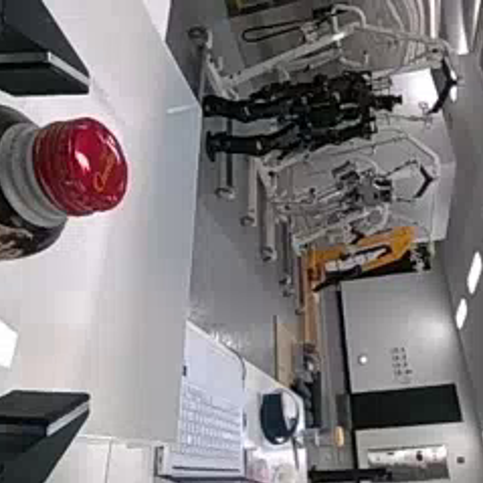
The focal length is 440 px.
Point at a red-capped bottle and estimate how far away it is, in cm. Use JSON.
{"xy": [23, 176], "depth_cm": 16.3}
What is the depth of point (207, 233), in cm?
287.1
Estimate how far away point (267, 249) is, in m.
4.06
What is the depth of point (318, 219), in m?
4.49
